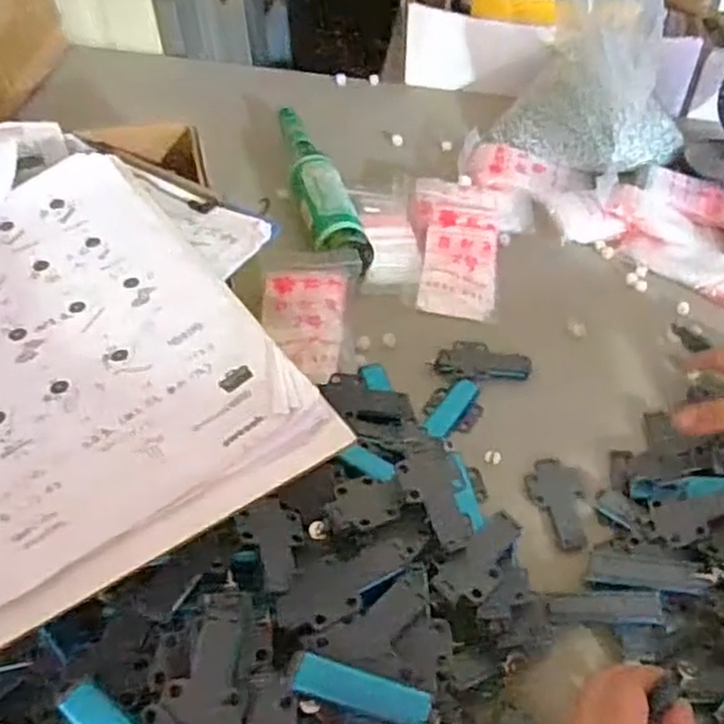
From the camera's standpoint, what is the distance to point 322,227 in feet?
2.222

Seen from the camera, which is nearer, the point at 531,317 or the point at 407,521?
the point at 407,521

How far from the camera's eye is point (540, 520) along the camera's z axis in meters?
0.515

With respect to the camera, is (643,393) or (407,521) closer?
(407,521)

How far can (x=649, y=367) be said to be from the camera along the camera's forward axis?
0.605 metres

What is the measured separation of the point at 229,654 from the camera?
0.407 m

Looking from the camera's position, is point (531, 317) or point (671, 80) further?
point (671, 80)

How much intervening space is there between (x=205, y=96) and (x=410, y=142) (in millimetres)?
237

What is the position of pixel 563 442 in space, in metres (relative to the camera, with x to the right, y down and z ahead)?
(0.161, 0.064, 0.561)

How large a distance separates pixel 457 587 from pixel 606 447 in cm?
19.0

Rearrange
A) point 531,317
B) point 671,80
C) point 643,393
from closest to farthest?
point 643,393
point 531,317
point 671,80

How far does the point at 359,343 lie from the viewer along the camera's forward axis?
24.35 inches

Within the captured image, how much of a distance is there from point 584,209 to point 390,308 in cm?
23.2

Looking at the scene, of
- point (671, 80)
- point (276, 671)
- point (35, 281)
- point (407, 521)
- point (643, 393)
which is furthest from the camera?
point (671, 80)

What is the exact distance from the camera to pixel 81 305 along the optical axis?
49.0 centimetres

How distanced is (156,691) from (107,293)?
9.64 inches

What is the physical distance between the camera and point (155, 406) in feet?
1.432

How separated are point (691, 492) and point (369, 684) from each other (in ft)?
0.897

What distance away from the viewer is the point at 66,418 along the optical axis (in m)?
0.431

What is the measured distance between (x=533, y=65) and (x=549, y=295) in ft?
1.073

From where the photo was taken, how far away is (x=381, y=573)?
0.429m

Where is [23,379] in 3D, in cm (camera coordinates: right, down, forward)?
(-19.1, 1.1, 45.2)

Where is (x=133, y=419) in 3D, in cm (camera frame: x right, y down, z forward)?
(-12.5, 3.3, 43.0)
